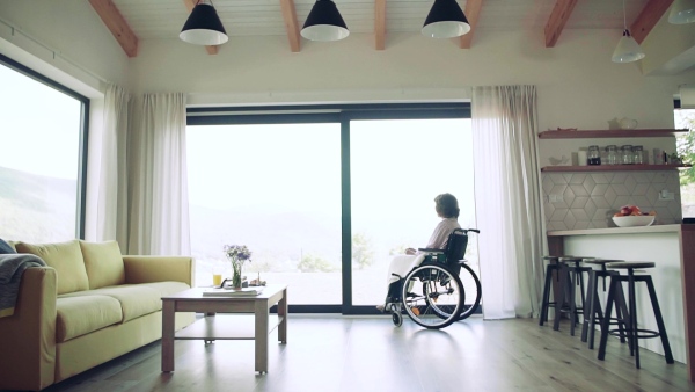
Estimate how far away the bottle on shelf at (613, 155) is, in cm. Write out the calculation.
Endpoints: (613, 144), (613, 164)
Actual span ≈ 19.7 cm
Span in the image = 164 - 144 = 20 px
Focal length ≈ 530 px
Distance from the camera = focal length * actual span / span in the image = 530 * 19.7 / 20 = 522.0 cm
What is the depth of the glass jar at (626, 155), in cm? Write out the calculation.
Endpoints: (626, 144), (627, 164)
Actual span ≈ 19.4 cm
Span in the image = sqrt((627 - 626)^2 + (164 - 144)^2) = 20 px
Distance from the camera = focal length * actual span / span in the image = 530 * 19.4 / 20 = 514.1 cm
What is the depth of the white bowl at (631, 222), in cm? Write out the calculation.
Endpoints: (612, 221), (655, 219)
Actual span ≈ 31.7 cm
Span in the image = sqrt((655 - 612)^2 + (221 - 219)^2) = 43 px
Distance from the camera = focal length * actual span / span in the image = 530 * 31.7 / 43 = 390.7 cm
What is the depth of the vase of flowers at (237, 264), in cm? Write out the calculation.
Endpoints: (229, 244), (240, 288)
Actual span ≈ 30.1 cm
Span in the image = sqrt((240 - 229)^2 + (288 - 244)^2) = 45 px
Distance from the camera = focal length * actual span / span in the image = 530 * 30.1 / 45 = 354.5 cm
